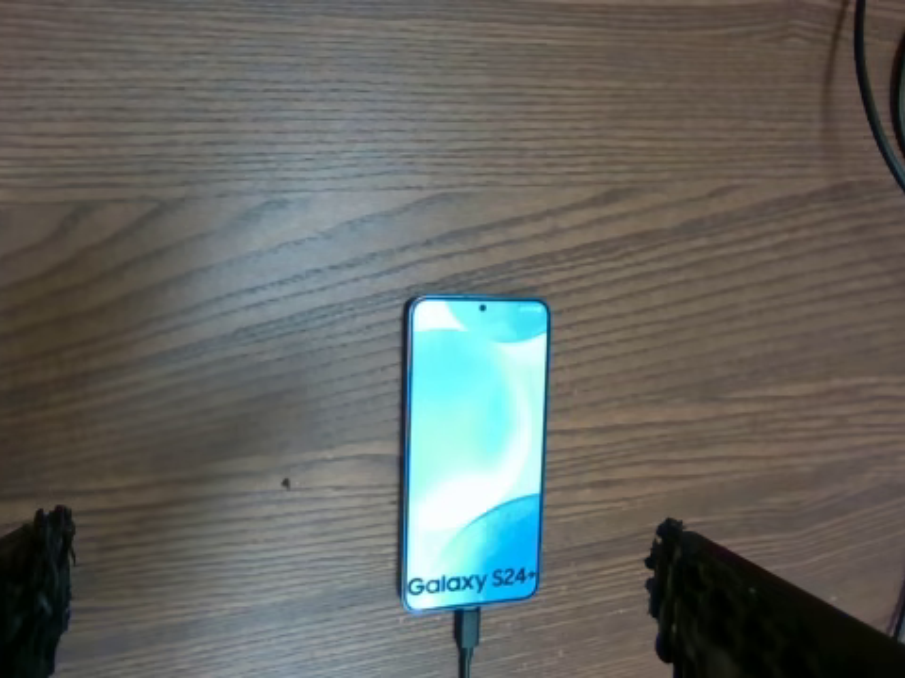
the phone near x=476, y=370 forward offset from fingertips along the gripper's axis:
20cm
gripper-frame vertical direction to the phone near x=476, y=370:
down
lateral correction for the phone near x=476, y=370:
right
